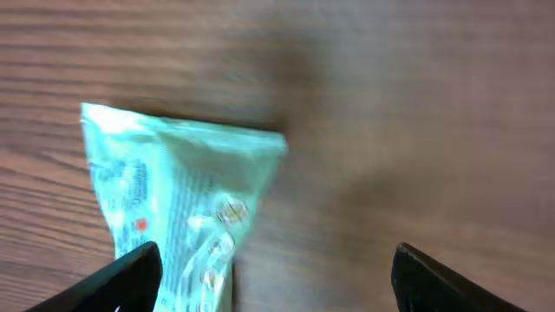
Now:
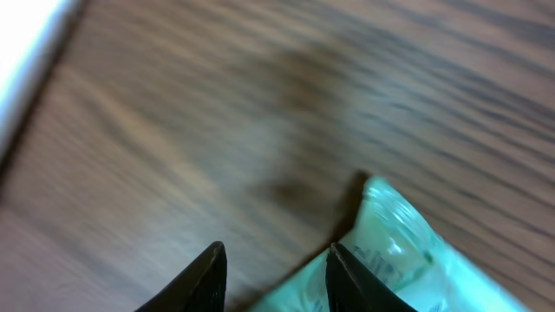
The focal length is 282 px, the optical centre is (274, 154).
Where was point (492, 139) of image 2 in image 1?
[218, 25]
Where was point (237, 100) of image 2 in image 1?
[17, 87]
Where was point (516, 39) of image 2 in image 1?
out of view
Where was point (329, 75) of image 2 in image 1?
[70, 33]
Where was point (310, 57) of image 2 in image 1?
[47, 25]
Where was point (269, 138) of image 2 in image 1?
[58, 106]
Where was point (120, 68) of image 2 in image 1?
out of view
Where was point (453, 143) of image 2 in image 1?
[191, 42]
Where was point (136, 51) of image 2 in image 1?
out of view
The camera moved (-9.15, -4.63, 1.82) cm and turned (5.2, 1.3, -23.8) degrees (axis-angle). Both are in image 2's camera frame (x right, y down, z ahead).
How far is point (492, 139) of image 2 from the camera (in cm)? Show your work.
In image 1: (218, 25)
Lens distortion: small
Corrected for the turn = (218, 25) rotated by (-5.2, -1.3, 23.8) degrees = (264, 42)
Disparity in x = 264 - 492 = -228 px
Pixels from centre = 264 - 274 = -10 px
Depth = (focal length × move right - pixels from centre × move ahead) / disparity = (282 × (-9.15) - (-10) × 1.82) / (-228) = (-2580.3 - (-18.2)) / (-228) = -2562.1 / (-228) = 11.2 cm
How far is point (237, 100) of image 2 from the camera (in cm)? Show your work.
In image 1: (17, 87)
Lens distortion: small
Corrected for the turn = (17, 87) rotated by (-5.2, -1.3, 23.8) degrees = (58, 15)
Disparity in x = 58 - 237 = -179 px
Pixels from centre = 58 - 274 = -216 px
Depth = (focal length × move right - pixels from centre × move ahead) / disparity = (282 × (-9.15) - (-216) × 1.82) / (-179) = (-2580.3 - (-393.12)) / (-179) = -2187.18 / (-179) = 12.2 cm
